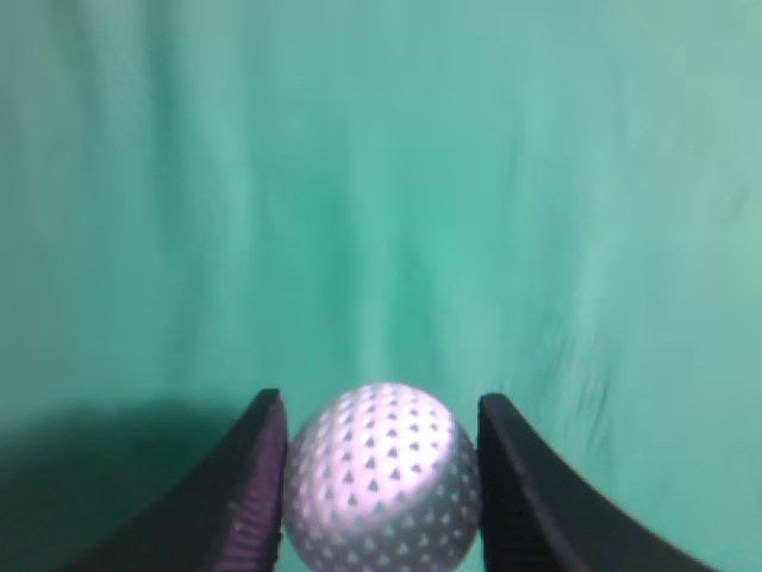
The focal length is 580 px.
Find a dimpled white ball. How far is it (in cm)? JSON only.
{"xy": [382, 493], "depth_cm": 9.8}
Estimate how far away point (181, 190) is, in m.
0.221
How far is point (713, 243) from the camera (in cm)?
22.2
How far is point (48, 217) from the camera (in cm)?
22.1
